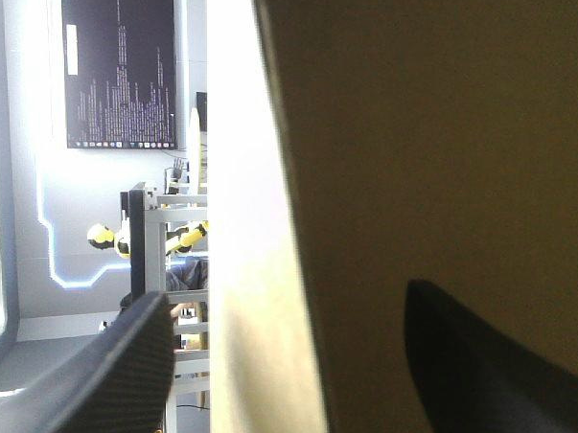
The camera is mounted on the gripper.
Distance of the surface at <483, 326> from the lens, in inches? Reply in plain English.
The surface at <483, 326> sits 3.7in from the camera.
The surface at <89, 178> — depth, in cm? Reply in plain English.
In camera coordinates, the surface at <89, 178> has a depth of 384.9cm.
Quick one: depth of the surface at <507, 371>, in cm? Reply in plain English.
The distance from the camera to the surface at <507, 371> is 7.8cm.
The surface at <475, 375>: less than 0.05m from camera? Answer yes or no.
No
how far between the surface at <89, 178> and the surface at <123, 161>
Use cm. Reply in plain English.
Going straight from the surface at <89, 178> to the surface at <123, 161> covers 29.6cm.
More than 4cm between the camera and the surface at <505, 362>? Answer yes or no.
Yes
